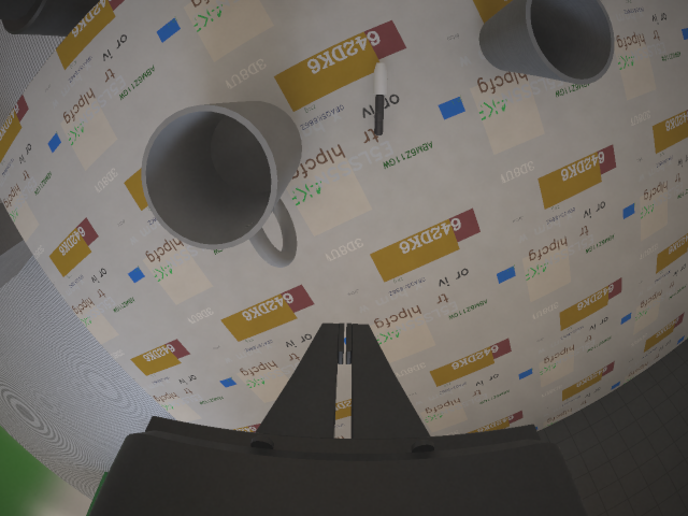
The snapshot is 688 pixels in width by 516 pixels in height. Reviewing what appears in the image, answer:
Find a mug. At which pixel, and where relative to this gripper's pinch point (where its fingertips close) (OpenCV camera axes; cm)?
(224, 175), offset (-9.4, -8.9, 12.9)

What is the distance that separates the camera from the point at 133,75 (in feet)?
0.675

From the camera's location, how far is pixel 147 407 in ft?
4.494

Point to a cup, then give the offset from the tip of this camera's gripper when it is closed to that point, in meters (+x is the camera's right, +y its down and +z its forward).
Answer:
(558, 36), offset (0.146, -0.177, 0.045)

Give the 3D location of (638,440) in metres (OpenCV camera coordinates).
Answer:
(0.437, 0.271, 0.306)

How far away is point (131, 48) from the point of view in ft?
0.639

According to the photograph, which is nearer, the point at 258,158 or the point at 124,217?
the point at 258,158

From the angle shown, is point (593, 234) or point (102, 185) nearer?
point (102, 185)

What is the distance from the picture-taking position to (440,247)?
10.94 inches

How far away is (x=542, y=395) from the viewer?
1.248 ft

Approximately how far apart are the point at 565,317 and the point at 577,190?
5.91 inches

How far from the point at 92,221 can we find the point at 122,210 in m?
0.043

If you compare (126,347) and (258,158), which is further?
(126,347)

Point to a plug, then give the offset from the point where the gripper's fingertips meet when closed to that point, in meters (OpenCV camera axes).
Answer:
(380,96), offset (0.025, -0.139, 0.100)

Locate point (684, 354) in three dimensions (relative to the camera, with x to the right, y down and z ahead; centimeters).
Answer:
(58.7, 16.6, 34.5)

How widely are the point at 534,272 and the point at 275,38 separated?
1.000ft

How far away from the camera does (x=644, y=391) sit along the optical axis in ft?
1.166

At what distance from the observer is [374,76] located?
21.0cm

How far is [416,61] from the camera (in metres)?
0.210

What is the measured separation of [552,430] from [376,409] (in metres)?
0.522
